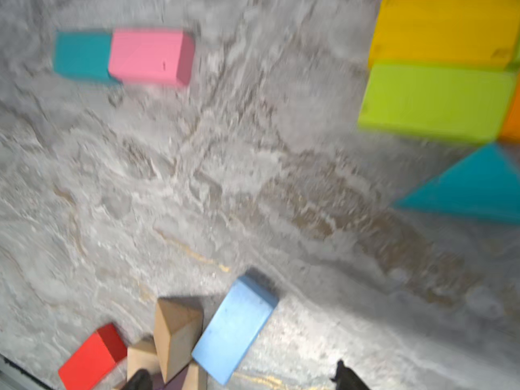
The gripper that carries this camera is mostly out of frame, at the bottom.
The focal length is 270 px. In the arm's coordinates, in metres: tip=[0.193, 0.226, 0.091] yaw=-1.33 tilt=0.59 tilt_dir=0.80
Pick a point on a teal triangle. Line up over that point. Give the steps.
Teal triangle: pixel (482, 189)
Spot straight below the gripper: (291, 319)
Gap right in the image: about 0.088 m
Gap up in the image: about 0.069 m
Image right, in the arm's axes = (cos(yaw), sin(yaw)) = (cos(-1.33), sin(-1.33)) = (0.238, -0.971)
Image up, in the arm's axes = (-sin(yaw), cos(yaw)) = (0.971, 0.238)
Move = gap right * image right + gap up * image up = 0.088 * (0.238, -0.971) + 0.069 * (0.971, 0.238) = (0.088, -0.069) m
New position = tip + move = (0.193, 0.226) + (0.088, -0.069) = (0.281, 0.157) m
Distance to move = sqrt(0.088^2 + (-0.069)^2) = 0.112 m
Lined up already (within 0.02 m)? 0.112 >= 0.02, so no
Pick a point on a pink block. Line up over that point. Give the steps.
Pink block: pixel (151, 56)
Spot straight below the gripper: (291, 319)
Gap right in the image: about -0.093 m
Gap up in the image: about 0.165 m
Image right, in the arm's axes = (cos(yaw), sin(yaw)) = (cos(-1.33), sin(-1.33)) = (0.238, -0.971)
Image up, in the arm's axes = (-sin(yaw), cos(yaw)) = (0.971, 0.238)
Move = gap right * image right + gap up * image up = -0.093 * (0.238, -0.971) + 0.165 * (0.971, 0.238) = (0.138, 0.130) m
New position = tip + move = (0.193, 0.226) + (0.138, 0.130) = (0.331, 0.356) m
Distance to move = sqrt(0.138^2 + 0.130^2) = 0.190 m
Lined up already (within 0.02 m)? 0.190 >= 0.02, so no
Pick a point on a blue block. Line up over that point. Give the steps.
Blue block: pixel (240, 319)
Spot straight below the gripper: (291, 319)
Gap right in the image: about -0.030 m
Gap up in the image: about 0.001 m
Image right, in the arm's axes = (cos(yaw), sin(yaw)) = (cos(-1.33), sin(-1.33)) = (0.238, -0.971)
Image up, in the arm's axes = (-sin(yaw), cos(yaw)) = (0.971, 0.238)
Move = gap right * image right + gap up * image up = -0.030 * (0.238, -0.971) + 0.001 * (0.971, 0.238) = (-0.006, 0.029) m
New position = tip + move = (0.193, 0.226) + (-0.006, 0.029) = (0.187, 0.255) m
Distance to move = sqrt((-0.006)^2 + 0.029^2) = 0.030 m
Lined up already (within 0.02 m)? 0.030 >= 0.02, so no
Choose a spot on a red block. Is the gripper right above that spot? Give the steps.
Red block: pixel (102, 351)
Spot straight below the gripper: (291, 319)
Gap right in the image: about -0.142 m
Gap up in the image: about -0.033 m
Image right, in the arm's axes = (cos(yaw), sin(yaw)) = (cos(-1.33), sin(-1.33)) = (0.238, -0.971)
Image up, in the arm's axes = (-sin(yaw), cos(yaw)) = (0.971, 0.238)
Move = gap right * image right + gap up * image up = -0.142 * (0.238, -0.971) + (-0.033) * (0.971, 0.238) = (-0.066, 0.130) m
New position = tip + move = (0.193, 0.226) + (-0.066, 0.130) = (0.127, 0.356) m
Distance to move = sqrt((-0.066)^2 + 0.130^2) = 0.146 m
Lined up (within 0.02 m)? 0.146 >= 0.02, so no
